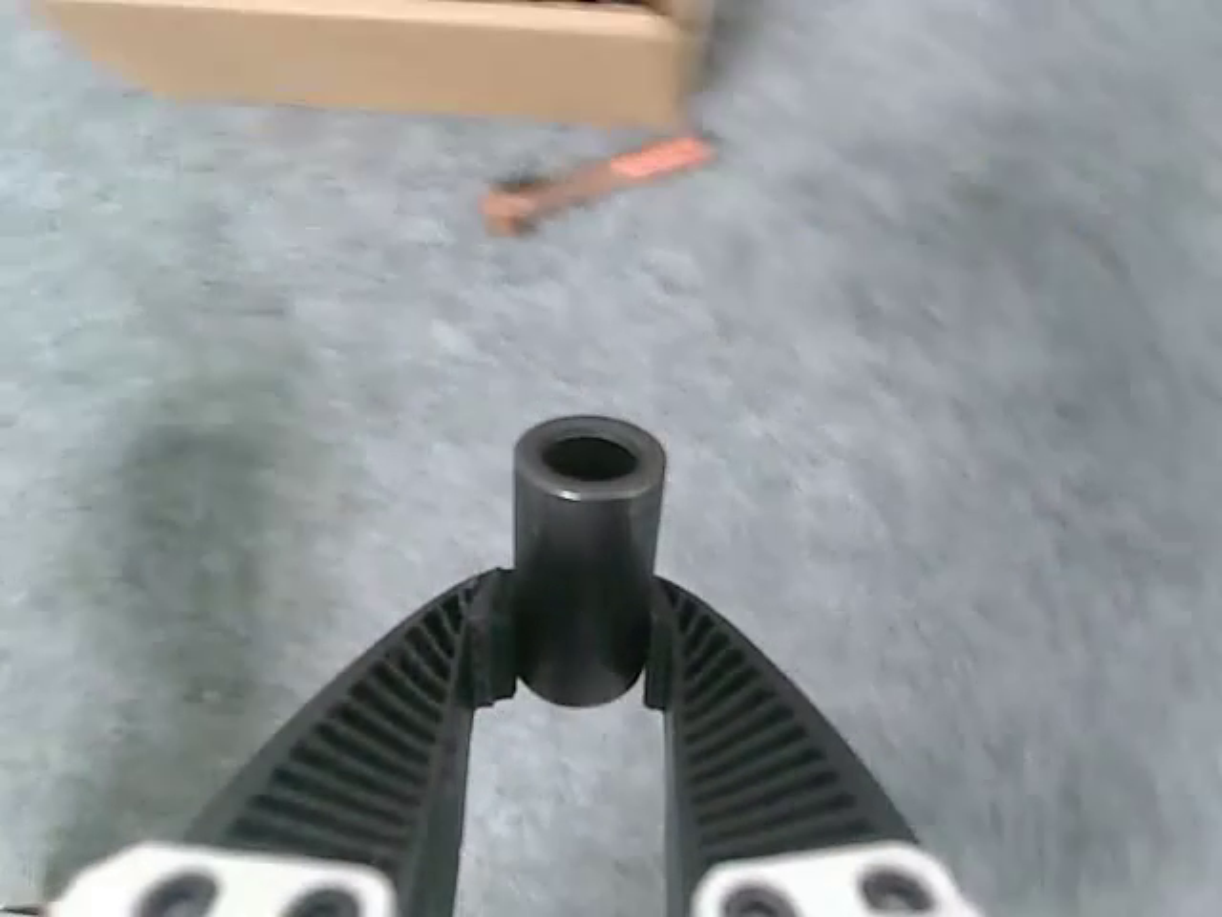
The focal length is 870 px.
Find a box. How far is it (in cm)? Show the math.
Location: (384, 58)
Endpoints: (75, 41), (691, 70)
Span in the image = √((691 − 75)² + (70 − 41)²) = 617 px
Actual span ≈ 18.4 cm
Distance = focal length × actual span / span in the image = 870 × 18.4 / 617 = 25.9 cm
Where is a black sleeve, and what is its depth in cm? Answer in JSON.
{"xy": [587, 545], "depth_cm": 10.9}
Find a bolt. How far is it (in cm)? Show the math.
Location: (602, 176)
Endpoints: (484, 215), (715, 153)
Span in the image = √((715 − 484)² + (215 − 153)²) = 239 px
Actual span ≈ 7.7 cm
Distance = focal length × actual span / span in the image = 870 × 7.7 / 239 = 28.0 cm
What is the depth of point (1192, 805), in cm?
26.5
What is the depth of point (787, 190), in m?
0.279
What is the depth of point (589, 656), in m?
0.117
